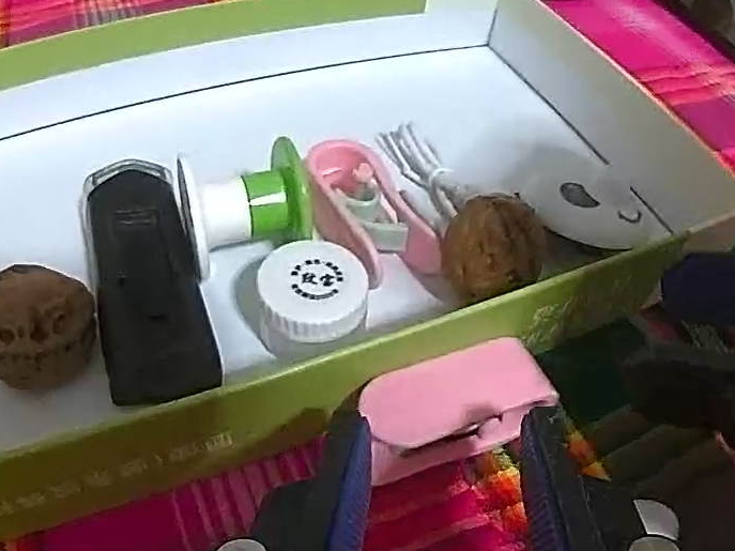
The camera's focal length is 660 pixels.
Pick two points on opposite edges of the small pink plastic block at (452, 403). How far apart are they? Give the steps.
Physical size: about 2.4 cm
Endpoints: (438, 357), (470, 457)
Size in pixels = sqrt((470 - 438)^2 + (457 - 357)^2) = 105 px
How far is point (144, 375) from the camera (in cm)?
13.0
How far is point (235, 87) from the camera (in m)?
0.231
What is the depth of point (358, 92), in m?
0.241
